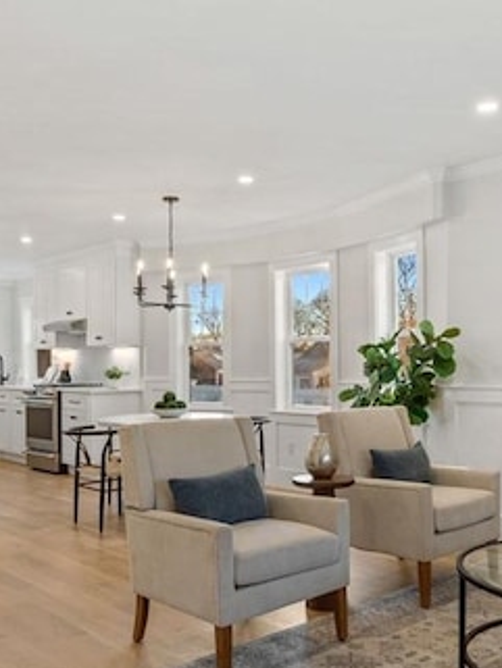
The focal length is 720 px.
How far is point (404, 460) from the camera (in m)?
3.992
